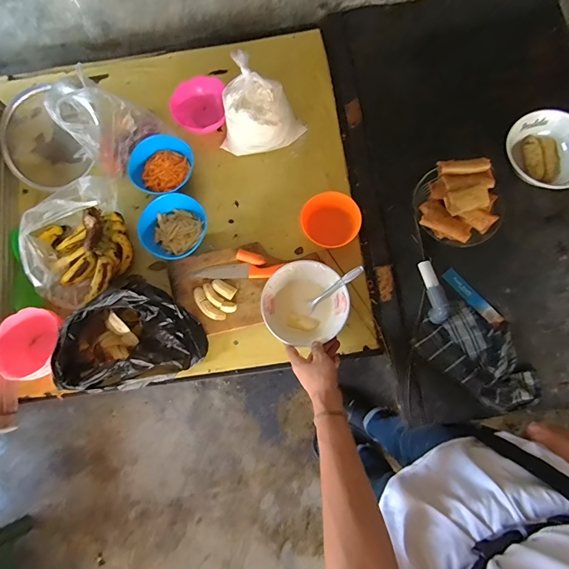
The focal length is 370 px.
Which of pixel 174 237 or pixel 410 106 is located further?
pixel 410 106

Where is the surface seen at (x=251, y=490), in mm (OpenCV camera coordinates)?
(-127, 789, 1419)

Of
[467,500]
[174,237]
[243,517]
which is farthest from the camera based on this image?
[243,517]

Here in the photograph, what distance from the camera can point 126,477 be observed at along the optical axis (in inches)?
57.79

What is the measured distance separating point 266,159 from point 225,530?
132.5cm

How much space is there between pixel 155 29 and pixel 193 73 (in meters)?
0.158

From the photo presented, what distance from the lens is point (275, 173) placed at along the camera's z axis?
0.822m

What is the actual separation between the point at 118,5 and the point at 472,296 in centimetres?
101.3

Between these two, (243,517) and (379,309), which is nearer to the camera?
(379,309)

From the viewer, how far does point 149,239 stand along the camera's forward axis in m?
0.757

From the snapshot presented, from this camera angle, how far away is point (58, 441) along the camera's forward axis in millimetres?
1418

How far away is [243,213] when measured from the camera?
2.633ft

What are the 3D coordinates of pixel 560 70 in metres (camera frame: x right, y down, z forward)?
(0.711, -0.552, 0.956)

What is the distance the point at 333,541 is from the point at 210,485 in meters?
1.196

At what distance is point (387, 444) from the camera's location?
1.139 m

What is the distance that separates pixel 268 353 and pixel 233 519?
3.290ft

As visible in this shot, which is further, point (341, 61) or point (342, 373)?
point (342, 373)

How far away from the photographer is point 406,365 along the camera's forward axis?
694 mm

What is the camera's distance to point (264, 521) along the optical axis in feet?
4.622

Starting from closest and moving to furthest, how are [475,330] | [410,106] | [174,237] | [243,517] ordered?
[475,330] < [174,237] < [410,106] < [243,517]

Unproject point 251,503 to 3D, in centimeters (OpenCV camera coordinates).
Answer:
(-12.6, 83.1, 140.4)

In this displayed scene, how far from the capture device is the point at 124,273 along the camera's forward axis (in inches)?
29.99

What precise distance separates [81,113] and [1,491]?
1.555 metres
